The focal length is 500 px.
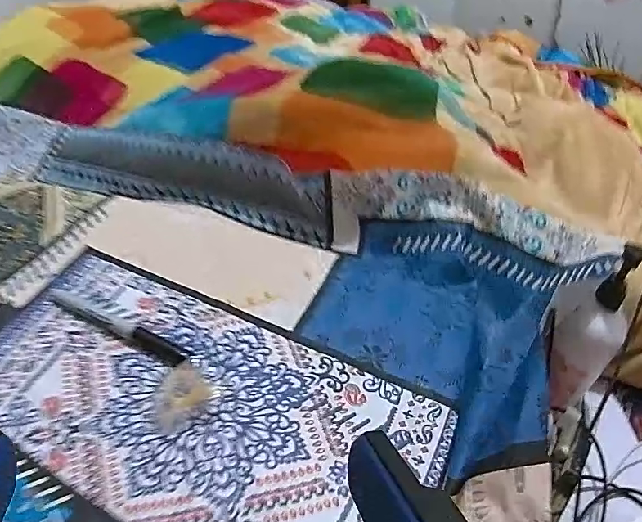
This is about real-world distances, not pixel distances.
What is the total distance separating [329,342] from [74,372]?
17.9 cm

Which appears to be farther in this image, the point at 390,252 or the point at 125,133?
the point at 125,133

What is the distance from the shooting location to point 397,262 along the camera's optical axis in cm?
47.1

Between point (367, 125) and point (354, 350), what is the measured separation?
26.0cm

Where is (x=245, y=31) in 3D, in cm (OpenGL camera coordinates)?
(-10.8, 40.0, -81.1)

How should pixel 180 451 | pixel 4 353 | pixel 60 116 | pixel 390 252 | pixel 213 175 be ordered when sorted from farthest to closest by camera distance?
pixel 60 116 > pixel 213 175 > pixel 390 252 > pixel 4 353 > pixel 180 451

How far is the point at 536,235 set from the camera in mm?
456

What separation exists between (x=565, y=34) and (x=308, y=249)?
70.44 inches

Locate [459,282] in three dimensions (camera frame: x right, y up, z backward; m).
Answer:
(0.126, -0.017, -0.444)

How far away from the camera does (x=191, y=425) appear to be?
0.954ft

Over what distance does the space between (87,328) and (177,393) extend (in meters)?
0.09

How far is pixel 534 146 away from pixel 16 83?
29.38 inches

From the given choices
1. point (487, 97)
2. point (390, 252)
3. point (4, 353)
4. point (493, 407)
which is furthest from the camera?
point (487, 97)

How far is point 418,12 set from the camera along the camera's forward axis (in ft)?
3.65

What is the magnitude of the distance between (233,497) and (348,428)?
84mm

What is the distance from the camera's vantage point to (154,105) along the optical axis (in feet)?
1.95

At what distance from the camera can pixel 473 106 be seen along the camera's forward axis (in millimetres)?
783

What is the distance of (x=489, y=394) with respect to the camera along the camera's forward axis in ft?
1.27

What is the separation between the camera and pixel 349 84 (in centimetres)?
54.2

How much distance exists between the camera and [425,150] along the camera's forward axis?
1.621 feet

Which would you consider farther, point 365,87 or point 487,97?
point 487,97

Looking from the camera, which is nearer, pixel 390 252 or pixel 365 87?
pixel 390 252

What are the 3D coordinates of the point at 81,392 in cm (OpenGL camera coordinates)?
(-15.4, -8.6, -29.5)
